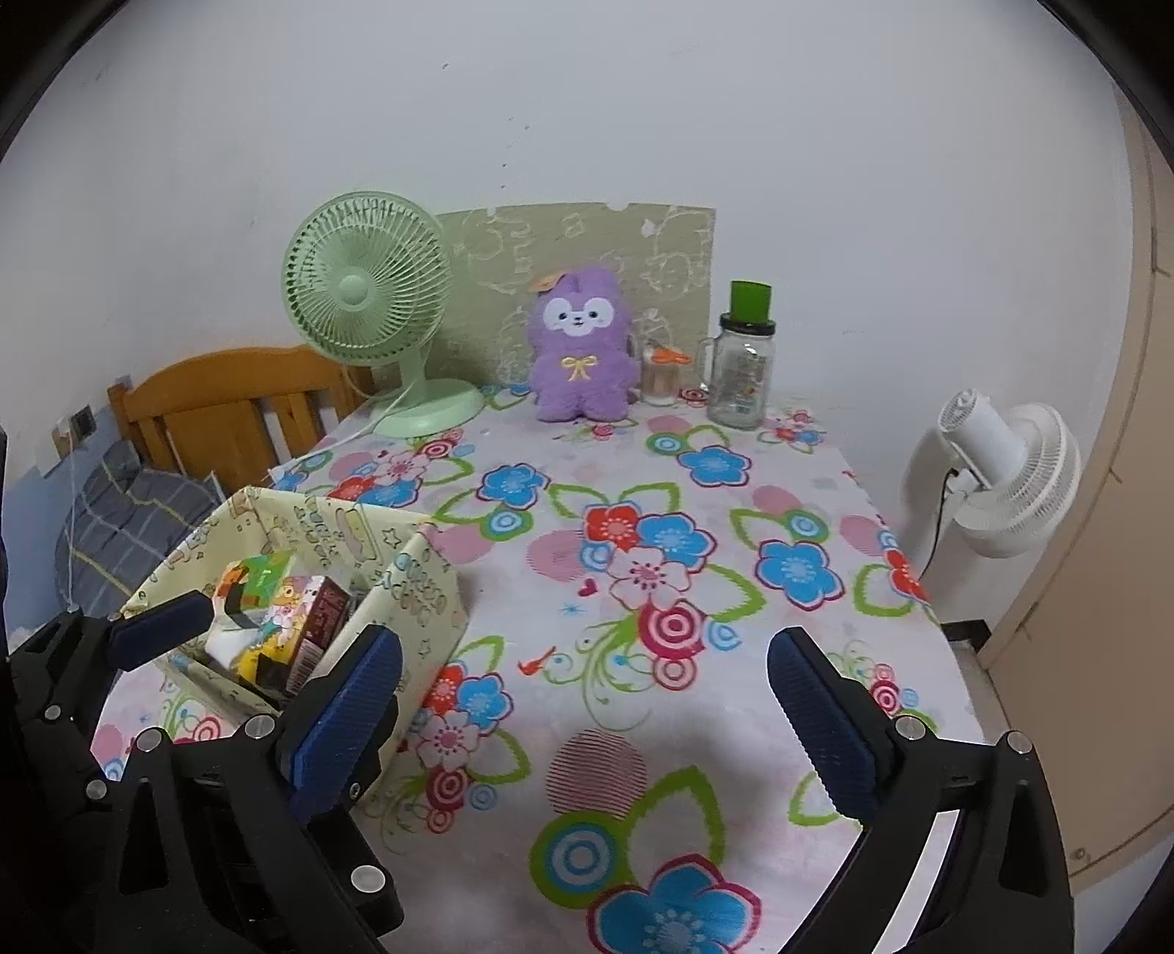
A person stands across from the camera looking straight at it. To that person, is the purple plush toy @ 585,372 on the left or right side of the green desk fan @ 368,273? Answer: Left.
Horizontally in the camera view, the space between the purple plush toy @ 585,372 and the green desk fan @ 368,273 lies on which side of the green desk fan @ 368,273, left or right? Answer: Right.
